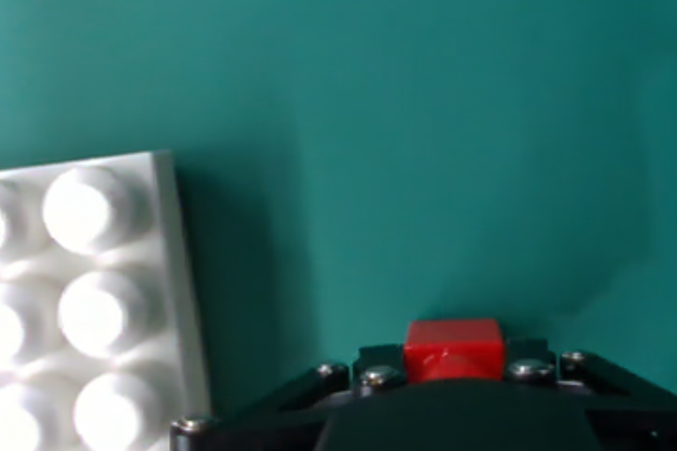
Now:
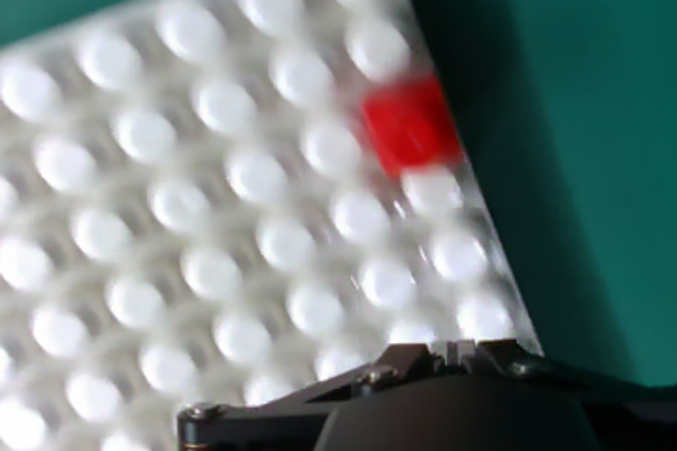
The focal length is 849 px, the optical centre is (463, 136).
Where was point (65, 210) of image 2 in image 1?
out of view
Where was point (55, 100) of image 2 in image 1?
out of view
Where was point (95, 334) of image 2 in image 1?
out of view
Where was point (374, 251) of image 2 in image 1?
out of view
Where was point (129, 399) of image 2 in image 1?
out of view
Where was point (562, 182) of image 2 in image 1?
out of view
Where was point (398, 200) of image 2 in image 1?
out of view
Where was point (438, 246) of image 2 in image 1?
out of view
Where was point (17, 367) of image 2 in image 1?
out of view
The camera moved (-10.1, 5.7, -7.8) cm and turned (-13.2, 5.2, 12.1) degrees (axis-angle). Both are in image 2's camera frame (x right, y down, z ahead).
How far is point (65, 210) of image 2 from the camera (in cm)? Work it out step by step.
Match in image 1: out of view, so can't triangulate
Estimated depth ≈ 35.2 cm
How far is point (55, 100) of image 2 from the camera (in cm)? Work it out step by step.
Match in image 1: out of view, so can't triangulate
Estimated depth ≈ 34.1 cm
